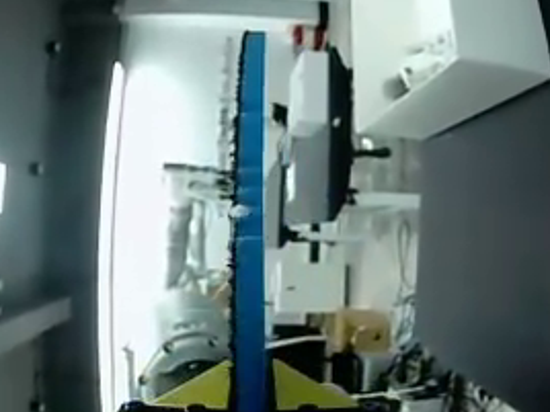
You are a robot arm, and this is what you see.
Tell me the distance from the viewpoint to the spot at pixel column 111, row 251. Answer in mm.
Around 4798mm.
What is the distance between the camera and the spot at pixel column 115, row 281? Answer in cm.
About 483.9cm.
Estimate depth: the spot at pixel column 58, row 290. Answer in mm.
4606mm or so.
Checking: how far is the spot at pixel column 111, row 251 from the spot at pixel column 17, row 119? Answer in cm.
Straight line: 186.5cm.
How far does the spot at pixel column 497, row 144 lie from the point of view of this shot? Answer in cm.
Roughly 54.8cm from the viewpoint.
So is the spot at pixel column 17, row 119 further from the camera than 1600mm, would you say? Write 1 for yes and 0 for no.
1
